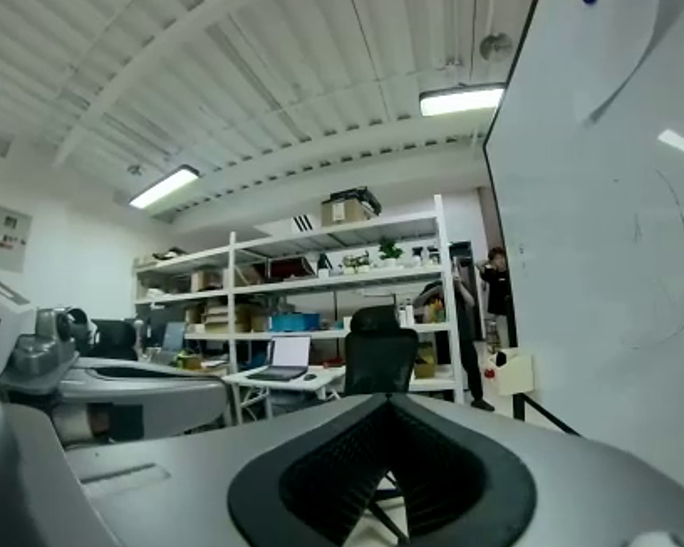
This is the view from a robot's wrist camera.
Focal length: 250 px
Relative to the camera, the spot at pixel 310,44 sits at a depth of 140 centimetres.
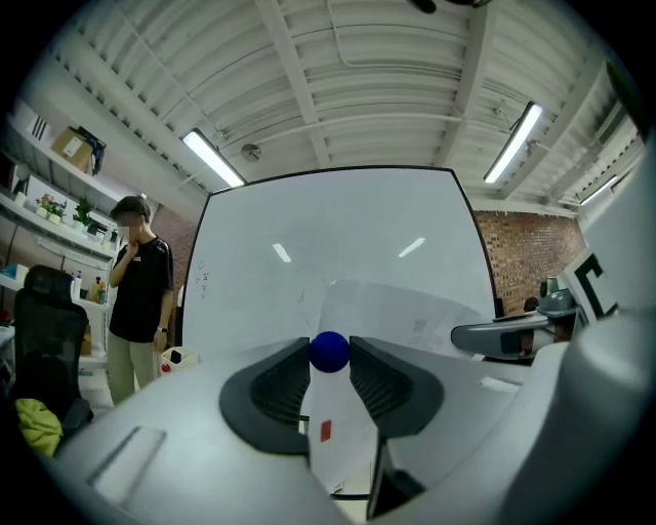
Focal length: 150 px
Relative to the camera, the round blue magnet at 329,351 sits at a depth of 9 centimetres.
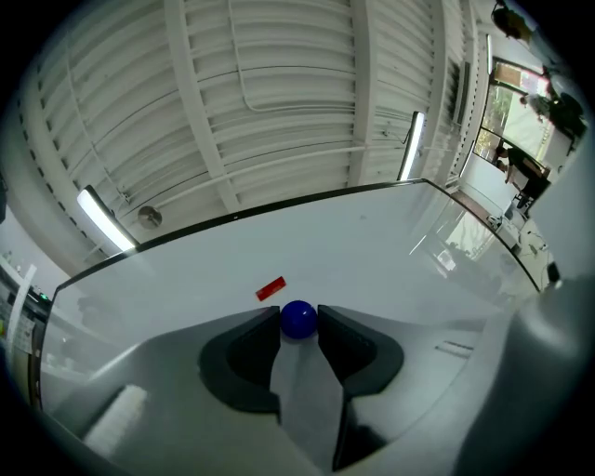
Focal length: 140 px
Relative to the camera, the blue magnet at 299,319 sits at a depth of 9 centimetres.
